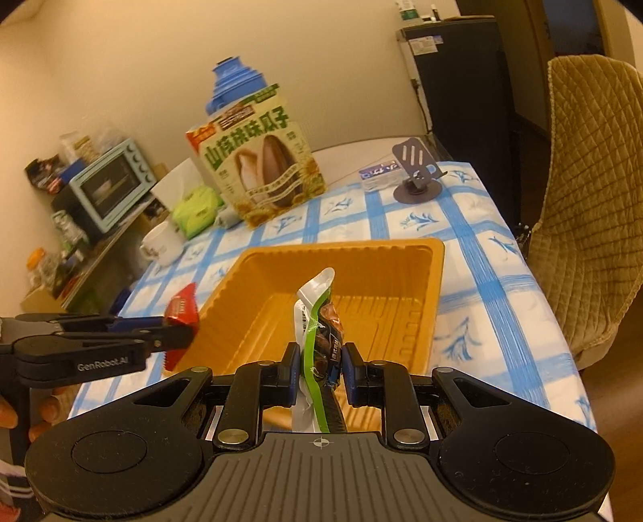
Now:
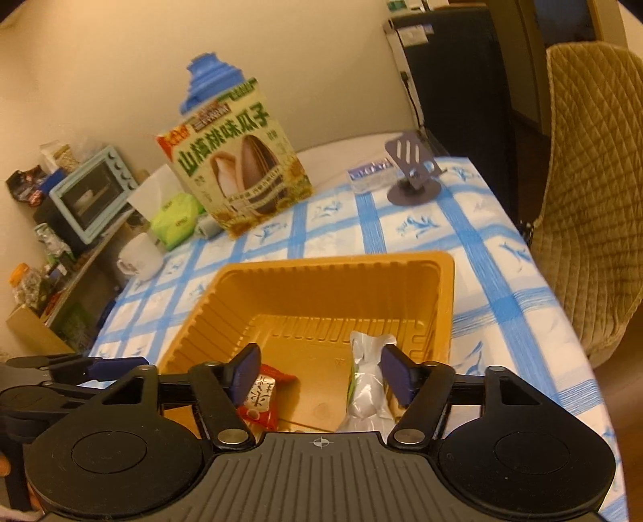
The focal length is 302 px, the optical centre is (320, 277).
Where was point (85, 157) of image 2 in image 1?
[105, 149]
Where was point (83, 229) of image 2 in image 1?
[101, 218]
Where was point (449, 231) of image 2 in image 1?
[446, 225]
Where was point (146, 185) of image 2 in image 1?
[169, 177]
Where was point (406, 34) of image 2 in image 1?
[417, 44]
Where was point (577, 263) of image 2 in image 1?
[573, 264]
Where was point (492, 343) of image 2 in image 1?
[478, 318]
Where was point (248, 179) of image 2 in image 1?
[268, 175]
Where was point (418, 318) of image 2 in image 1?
[414, 296]
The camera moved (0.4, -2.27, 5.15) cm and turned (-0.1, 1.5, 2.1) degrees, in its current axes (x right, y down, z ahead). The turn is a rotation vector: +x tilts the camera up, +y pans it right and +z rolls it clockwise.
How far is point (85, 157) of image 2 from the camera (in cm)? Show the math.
Same point in image 1: (105, 149)
Lens distortion: too large to triangulate
Depth by eye ≈ 98.7 cm
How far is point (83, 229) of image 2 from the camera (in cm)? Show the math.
Same point in image 1: (101, 218)
Lens distortion: too large to triangulate
Depth by eye ≈ 94.5 cm
